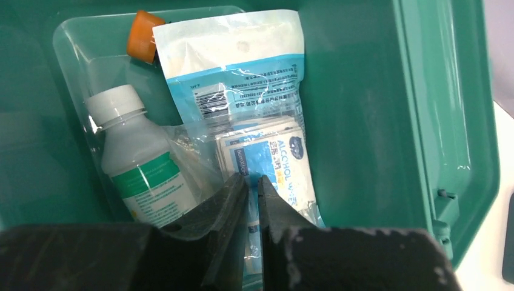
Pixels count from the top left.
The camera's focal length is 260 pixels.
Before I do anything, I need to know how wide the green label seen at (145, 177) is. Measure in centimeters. 1.4cm
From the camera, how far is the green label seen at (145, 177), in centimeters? 14.5cm
